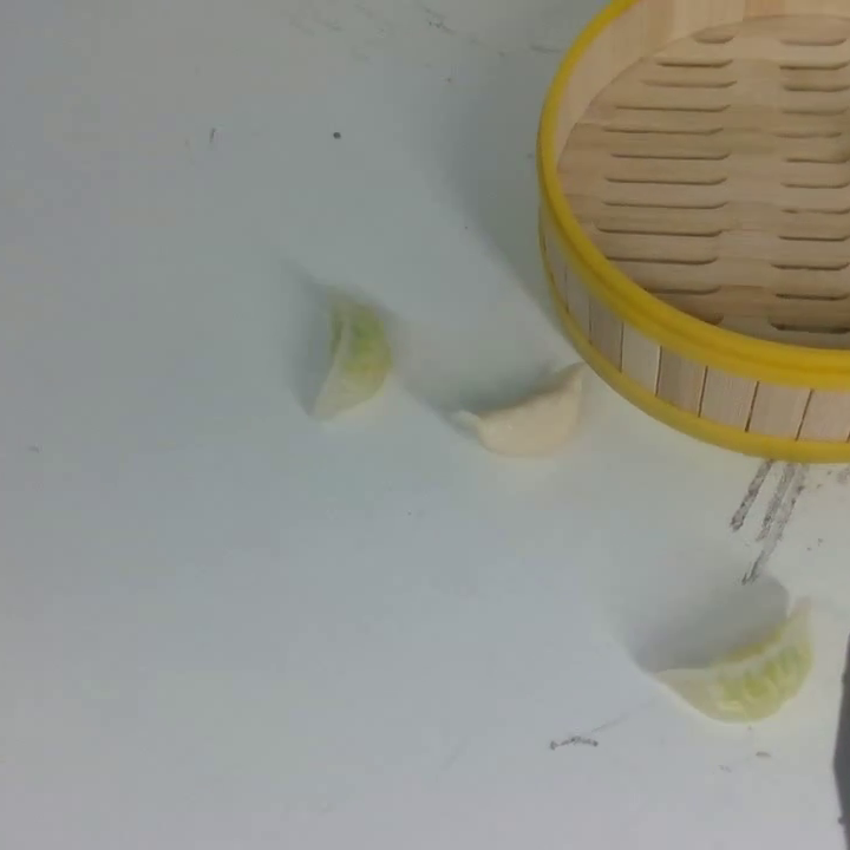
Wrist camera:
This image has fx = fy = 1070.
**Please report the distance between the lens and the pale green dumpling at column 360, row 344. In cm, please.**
About 45.0cm

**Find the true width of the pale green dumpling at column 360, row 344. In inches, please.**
About 1.0in

